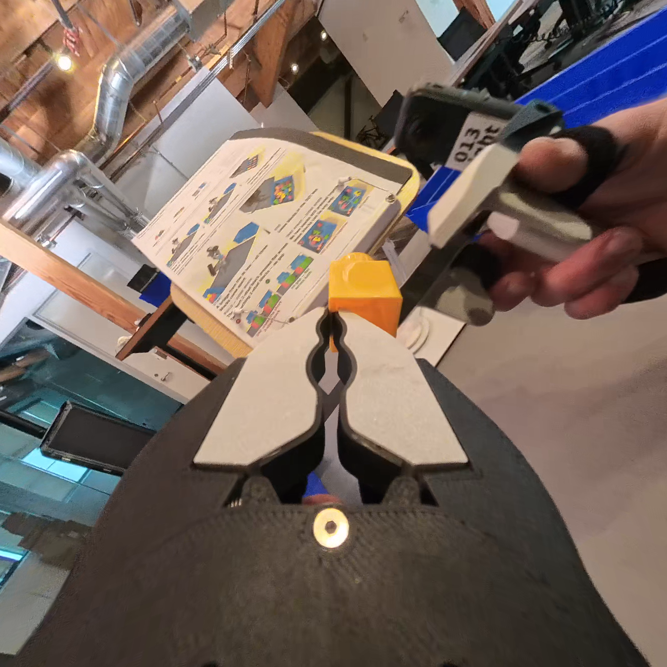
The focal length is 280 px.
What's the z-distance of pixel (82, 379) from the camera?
4.40 m
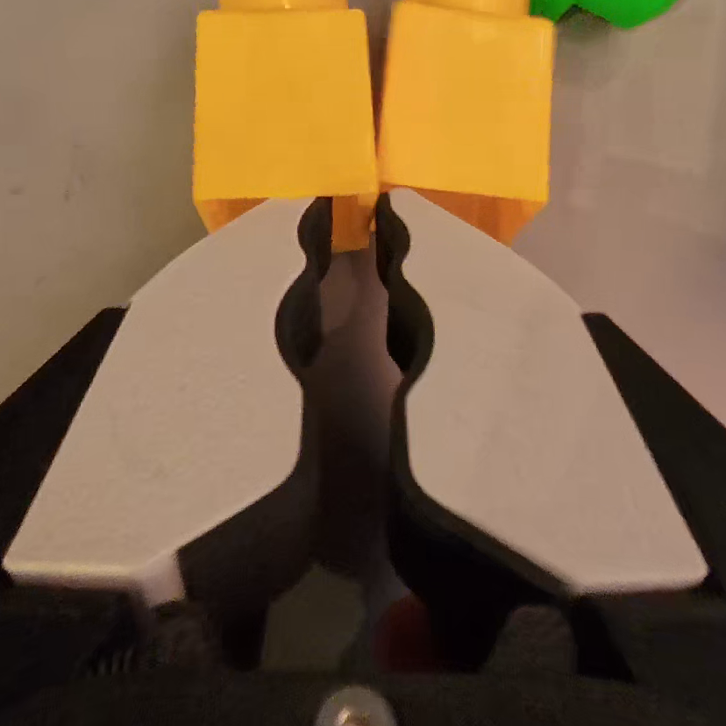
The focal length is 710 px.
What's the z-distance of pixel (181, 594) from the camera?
0.07 m
